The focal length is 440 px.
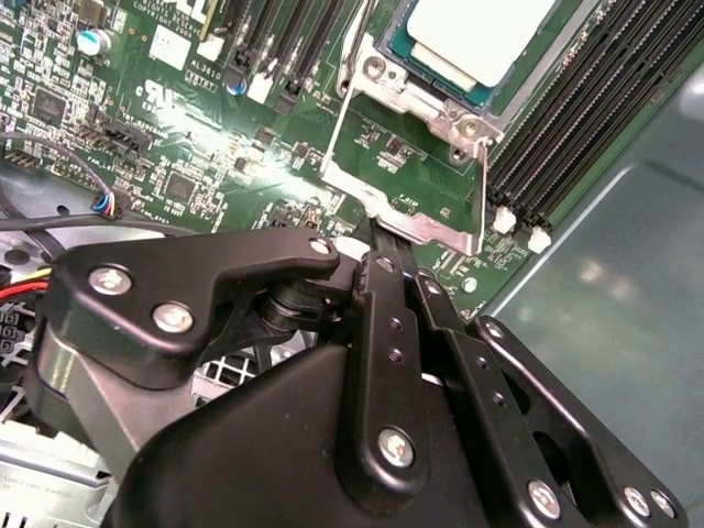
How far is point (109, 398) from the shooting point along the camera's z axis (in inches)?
2.48

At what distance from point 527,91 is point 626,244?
0.240ft

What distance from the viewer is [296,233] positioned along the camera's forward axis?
0.11 metres

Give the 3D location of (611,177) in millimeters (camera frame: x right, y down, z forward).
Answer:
(116, -37, 192)

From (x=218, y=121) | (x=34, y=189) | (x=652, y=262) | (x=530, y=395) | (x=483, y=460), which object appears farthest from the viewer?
(x=34, y=189)

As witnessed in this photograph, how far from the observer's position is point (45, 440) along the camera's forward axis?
166 millimetres

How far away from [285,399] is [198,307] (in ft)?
0.07

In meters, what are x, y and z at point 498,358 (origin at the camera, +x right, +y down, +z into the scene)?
(0.038, 0.025, 0.111)

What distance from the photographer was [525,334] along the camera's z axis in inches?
7.92

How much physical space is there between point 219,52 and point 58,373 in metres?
0.12

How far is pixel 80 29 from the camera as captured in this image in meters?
0.16

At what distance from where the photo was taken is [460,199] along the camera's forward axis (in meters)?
0.20

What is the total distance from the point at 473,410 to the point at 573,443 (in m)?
0.03

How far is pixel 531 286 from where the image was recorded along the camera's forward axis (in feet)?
0.69

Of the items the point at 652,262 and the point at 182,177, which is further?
the point at 182,177

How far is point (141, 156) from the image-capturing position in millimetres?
188

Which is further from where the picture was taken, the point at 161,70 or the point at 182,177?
the point at 182,177

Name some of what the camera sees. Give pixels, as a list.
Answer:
- cpu cover (407, 216)
